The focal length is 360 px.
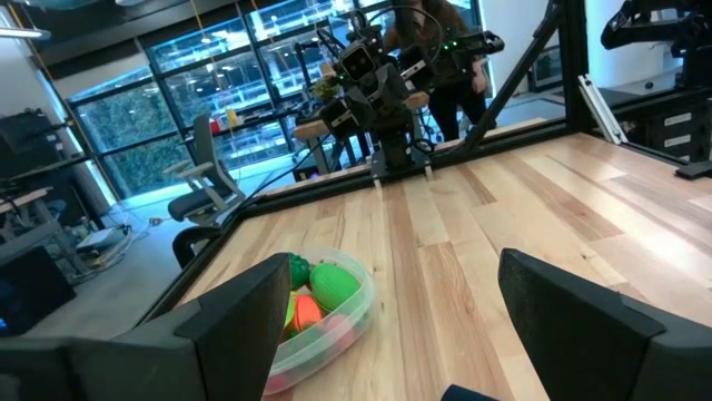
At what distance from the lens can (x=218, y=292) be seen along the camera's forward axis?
3.06 inches

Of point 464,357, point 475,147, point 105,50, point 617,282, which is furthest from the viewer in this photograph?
point 105,50

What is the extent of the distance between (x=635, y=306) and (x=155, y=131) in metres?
5.60

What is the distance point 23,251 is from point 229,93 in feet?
8.95

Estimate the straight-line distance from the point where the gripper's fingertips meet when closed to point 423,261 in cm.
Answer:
35.0

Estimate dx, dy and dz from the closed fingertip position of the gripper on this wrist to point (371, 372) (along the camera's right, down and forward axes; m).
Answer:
(0.000, 0.126, 0.201)

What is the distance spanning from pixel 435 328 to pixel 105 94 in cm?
569.9

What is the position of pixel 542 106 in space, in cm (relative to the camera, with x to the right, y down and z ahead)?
(231.2, -123.8, 453.5)

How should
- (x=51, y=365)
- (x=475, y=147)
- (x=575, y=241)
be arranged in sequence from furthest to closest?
(x=475, y=147), (x=575, y=241), (x=51, y=365)

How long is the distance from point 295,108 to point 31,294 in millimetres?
3230

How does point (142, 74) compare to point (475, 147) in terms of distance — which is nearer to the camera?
point (475, 147)

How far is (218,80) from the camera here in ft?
15.15

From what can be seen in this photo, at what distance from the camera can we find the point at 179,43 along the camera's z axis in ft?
14.65

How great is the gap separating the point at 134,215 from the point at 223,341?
5.63 m

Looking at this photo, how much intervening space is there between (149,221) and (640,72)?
19.391 ft

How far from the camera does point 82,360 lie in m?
0.04

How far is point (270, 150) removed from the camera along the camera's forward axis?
4888mm

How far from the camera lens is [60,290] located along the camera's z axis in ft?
10.10

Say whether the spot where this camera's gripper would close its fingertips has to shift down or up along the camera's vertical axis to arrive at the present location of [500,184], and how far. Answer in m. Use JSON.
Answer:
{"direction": "up", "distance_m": 0.052}

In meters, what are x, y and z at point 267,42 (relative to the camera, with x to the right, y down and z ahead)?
(-1.142, -2.003, 4.458)

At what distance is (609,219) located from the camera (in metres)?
0.41

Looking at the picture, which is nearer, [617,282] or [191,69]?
[617,282]

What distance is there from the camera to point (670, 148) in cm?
70.2

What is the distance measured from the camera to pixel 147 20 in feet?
14.32

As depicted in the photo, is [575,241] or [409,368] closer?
[409,368]

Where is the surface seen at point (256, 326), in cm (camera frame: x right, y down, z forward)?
(-2.3, 2.8, 8.1)

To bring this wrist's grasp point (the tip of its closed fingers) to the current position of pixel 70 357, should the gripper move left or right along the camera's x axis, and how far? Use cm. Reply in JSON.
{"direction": "left", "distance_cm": 4.0}
